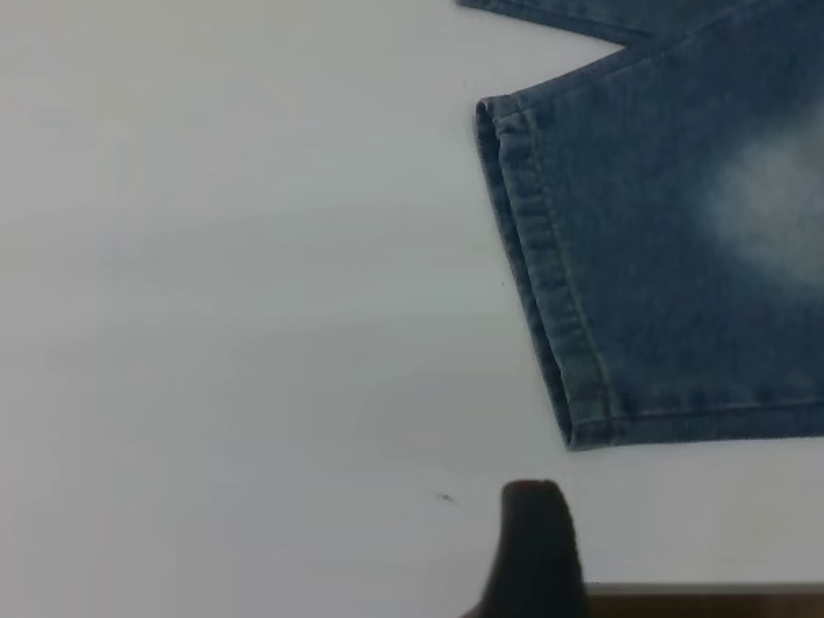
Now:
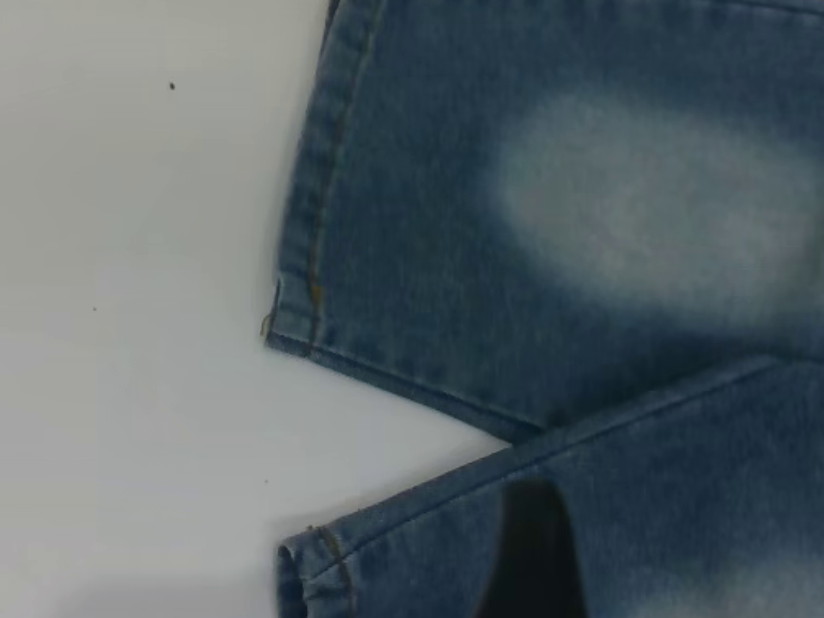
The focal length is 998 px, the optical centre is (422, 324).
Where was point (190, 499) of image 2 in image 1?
[421, 88]
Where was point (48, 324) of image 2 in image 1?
[324, 5]
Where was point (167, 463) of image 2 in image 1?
[404, 71]
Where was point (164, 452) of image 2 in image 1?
[402, 65]
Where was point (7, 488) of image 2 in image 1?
[312, 90]
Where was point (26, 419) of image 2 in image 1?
[318, 54]
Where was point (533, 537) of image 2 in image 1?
on the gripper
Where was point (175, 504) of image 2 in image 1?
[412, 91]
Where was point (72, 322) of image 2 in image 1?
[339, 3]
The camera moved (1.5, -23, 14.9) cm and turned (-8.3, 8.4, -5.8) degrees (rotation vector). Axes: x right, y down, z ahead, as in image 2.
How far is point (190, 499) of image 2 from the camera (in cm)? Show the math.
Same point in image 1: (421, 88)
Lens distortion: small
With the camera's turn undone = (421, 88) rotated by (8.3, -8.4, 5.8) degrees = (303, -81)
Shift in y = -81 - 499 = -580 px
Pixels from centre = -81 - 324 = -405 px
Depth = (focal length × move down - pixels from centre × move ahead) / shift = (998 × (-23) - (-405) × 14.9) / (-580) = (-22954 - (-6034.5)) / (-580) = -16919.5 / (-580) = 29.2 cm
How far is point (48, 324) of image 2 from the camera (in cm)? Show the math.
Same point in image 1: (324, 5)
Lens distortion: small
With the camera's turn undone = (324, 5) rotated by (8.3, -8.4, 5.8) degrees = (206, -191)
Shift in y = -191 - 324 = -515 px
Pixels from centre = -191 - 324 = -515 px
Depth = (focal length × move down - pixels from centre × move ahead) / shift = (998 × (-23) - (-515) × 14.9) / (-515) = (-22954 - (-7673.5)) / (-515) = -15280.5 / (-515) = 29.7 cm
